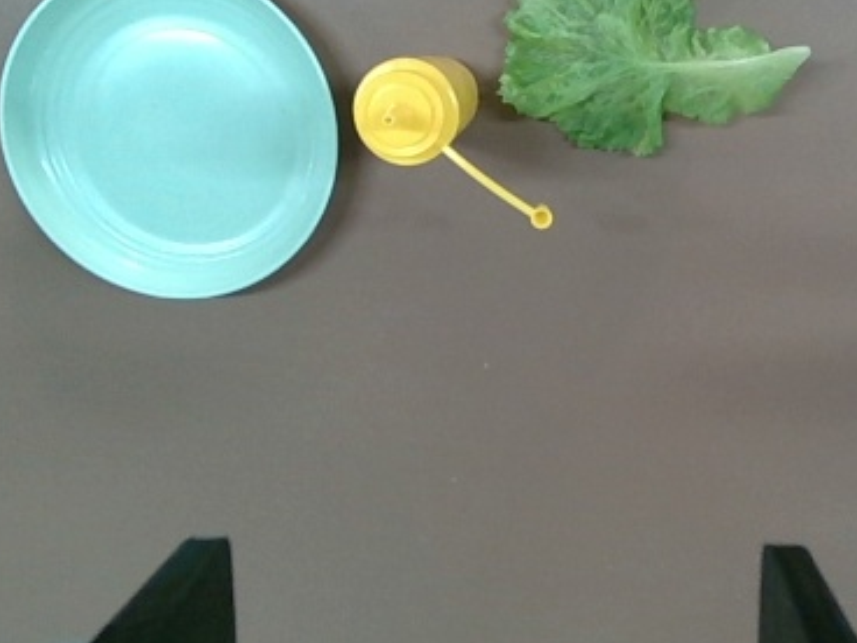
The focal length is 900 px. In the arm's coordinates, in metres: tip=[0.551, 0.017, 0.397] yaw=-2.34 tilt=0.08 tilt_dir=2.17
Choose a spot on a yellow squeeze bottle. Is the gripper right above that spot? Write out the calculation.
Yellow squeeze bottle: pixel (415, 103)
Where the gripper would land: (550, 211)
Gap right in the picture ~ -0.055 m
Gap up in the picture ~ 0.073 m
Picture right, in the arm's axes = (cos(yaw), sin(yaw)) = (cos(-2.34), sin(-2.34)) = (-0.696, -0.718)
Picture up, in the arm's axes = (-sin(yaw), cos(yaw)) = (0.718, -0.696)
Move = gap right * picture right + gap up * picture up = -0.055 * (-0.696, -0.718) + 0.073 * (0.718, -0.696) = (0.091, -0.011) m
New position = tip + move = (0.551, 0.017) + (0.091, -0.011) = (0.642, 0.006) m
Distance to move = sqrt(0.091**2 + (-0.011)**2) = 0.092 m
Lined up (within 0.02 m)? 0.092 >= 0.02, so no
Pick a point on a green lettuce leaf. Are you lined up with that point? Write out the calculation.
Green lettuce leaf: pixel (608, 52)
Where the gripper would land: (550, 211)
Gap right in the picture ~ 0.035 m
Gap up in the picture ~ 0.096 m
Picture right, in the arm's axes = (cos(yaw), sin(yaw)) = (cos(-2.34), sin(-2.34)) = (-0.696, -0.718)
Picture up, in the arm's axes = (-sin(yaw), cos(yaw)) = (0.718, -0.696)
Move = gap right * picture right + gap up * picture up = 0.035 * (-0.696, -0.718) + 0.096 * (0.718, -0.696) = (0.045, -0.092) m
New position = tip + move = (0.551, 0.017) + (0.045, -0.092) = (0.596, -0.075) m
Distance to move = sqrt(0.045**2 + (-0.092)**2) = 0.102 m
Lined up (within 0.02 m)? 0.102 >= 0.02, so no
